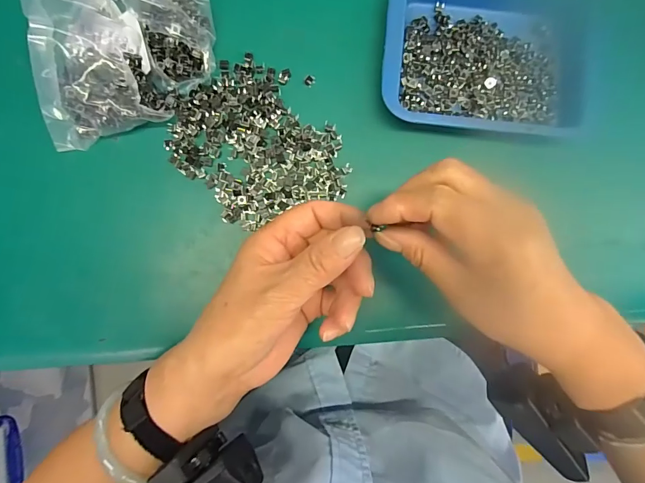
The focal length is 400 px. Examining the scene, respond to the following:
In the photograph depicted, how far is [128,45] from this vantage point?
27.8cm

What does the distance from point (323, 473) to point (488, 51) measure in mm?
316

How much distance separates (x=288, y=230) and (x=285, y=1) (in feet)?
0.637

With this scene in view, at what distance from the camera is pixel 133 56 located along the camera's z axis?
0.920ft

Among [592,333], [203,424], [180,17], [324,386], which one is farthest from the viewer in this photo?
[324,386]

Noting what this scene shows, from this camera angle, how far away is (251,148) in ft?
0.969

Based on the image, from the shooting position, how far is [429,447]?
0.293m

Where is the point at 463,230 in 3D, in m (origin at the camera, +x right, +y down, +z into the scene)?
(0.068, -0.006, 0.192)

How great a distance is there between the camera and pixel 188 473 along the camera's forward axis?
22.7 cm

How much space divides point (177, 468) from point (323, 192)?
0.193 meters

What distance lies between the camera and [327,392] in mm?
383

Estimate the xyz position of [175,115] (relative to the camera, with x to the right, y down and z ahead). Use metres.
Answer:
(-0.111, -0.095, 0.292)

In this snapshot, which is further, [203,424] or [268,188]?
[268,188]

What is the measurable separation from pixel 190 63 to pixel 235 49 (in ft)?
0.123

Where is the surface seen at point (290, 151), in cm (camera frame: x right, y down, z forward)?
(-2.5, -6.8, 29.6)

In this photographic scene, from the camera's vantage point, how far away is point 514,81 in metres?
0.301

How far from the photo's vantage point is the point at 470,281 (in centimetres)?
20.8

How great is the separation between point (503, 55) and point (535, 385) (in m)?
0.237

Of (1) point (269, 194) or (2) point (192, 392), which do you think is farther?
(1) point (269, 194)

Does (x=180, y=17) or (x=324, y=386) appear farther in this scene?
(x=324, y=386)

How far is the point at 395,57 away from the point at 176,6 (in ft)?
0.533

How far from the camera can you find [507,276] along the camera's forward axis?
0.191m

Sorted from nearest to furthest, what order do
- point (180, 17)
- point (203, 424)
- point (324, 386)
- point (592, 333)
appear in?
point (592, 333) < point (203, 424) < point (180, 17) < point (324, 386)
